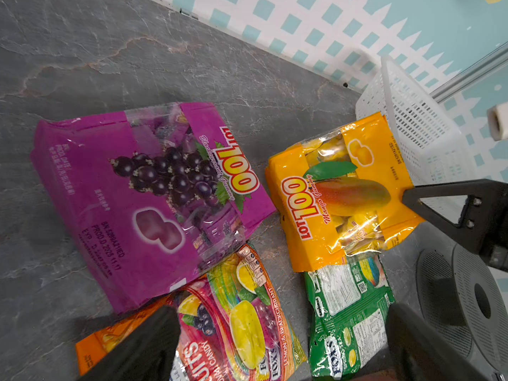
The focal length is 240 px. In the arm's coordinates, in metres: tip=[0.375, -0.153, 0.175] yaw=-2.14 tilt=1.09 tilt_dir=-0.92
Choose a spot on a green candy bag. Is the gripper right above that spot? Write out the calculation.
Green candy bag: at (350, 294)
Where the gripper would land: (185, 323)
Error right in the image ≈ 0.204 m
Error up in the image ≈ 0.033 m
Image right, in the arm's axes = (cos(yaw), sin(yaw)) = (cos(-2.14), sin(-2.14)) = (-0.539, -0.842)
Image up, in the arm's axes = (-sin(yaw), cos(yaw)) = (0.842, -0.539)
Move = error right × image right + error up × image up = 0.204 × (-0.539, -0.842) + 0.033 × (0.842, -0.539) = (-0.082, -0.190) m
Goal = tip + move = (0.375, -0.153) + (-0.082, -0.190) = (0.293, -0.343) m
Length of the move = √((-0.082)² + (-0.190)²) = 0.207 m
Lined up (within 0.02 m)? 0.207 ≥ 0.02, so no
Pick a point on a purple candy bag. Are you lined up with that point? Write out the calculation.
Purple candy bag: at (161, 199)
Where the gripper would land: (185, 323)
Error right in the image ≈ -0.044 m
Error up in the image ≈ 0.080 m
Image right, in the arm's axes = (cos(yaw), sin(yaw)) = (cos(-2.14), sin(-2.14)) = (-0.539, -0.842)
Image up, in the arm's axes = (-sin(yaw), cos(yaw)) = (0.842, -0.539)
Move = error right × image right + error up × image up = -0.044 × (-0.539, -0.842) + 0.080 × (0.842, -0.539) = (0.091, -0.006) m
Goal = tip + move = (0.375, -0.153) + (0.091, -0.006) = (0.466, -0.159) m
Length of the move = √(0.091² + (-0.006)²) = 0.091 m
Lined up (within 0.02 m)? 0.091 ≥ 0.02, so no
